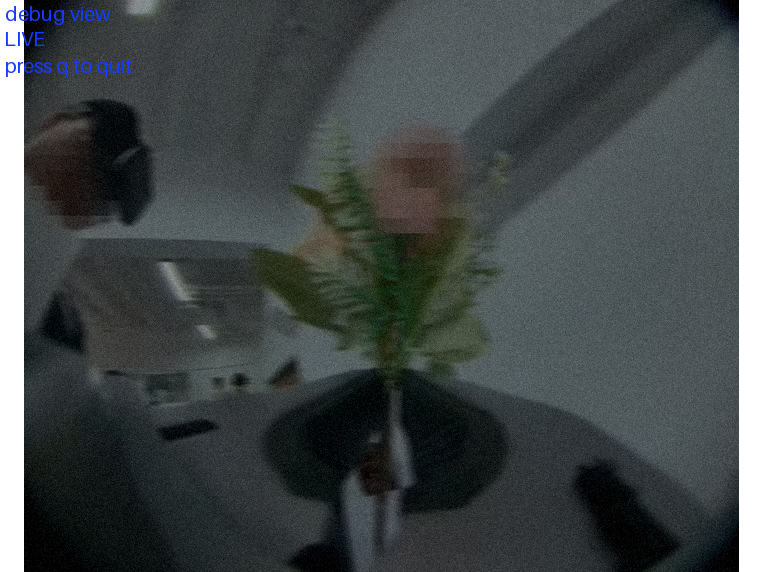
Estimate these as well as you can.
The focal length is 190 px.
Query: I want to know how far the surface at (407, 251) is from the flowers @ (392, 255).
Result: Just about 0.3 inches.
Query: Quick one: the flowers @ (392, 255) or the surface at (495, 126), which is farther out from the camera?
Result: The surface at (495, 126).
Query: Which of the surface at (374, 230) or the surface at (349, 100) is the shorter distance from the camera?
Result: That would be the surface at (374, 230).
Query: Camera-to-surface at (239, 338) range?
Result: The depth is 188.0 inches.
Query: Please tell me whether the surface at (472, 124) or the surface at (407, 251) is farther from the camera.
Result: It would be the surface at (472, 124).
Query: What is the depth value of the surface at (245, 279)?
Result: Somewhere near 114.4 inches.
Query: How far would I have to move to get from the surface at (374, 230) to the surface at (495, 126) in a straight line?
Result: Just about 17.5 inches.
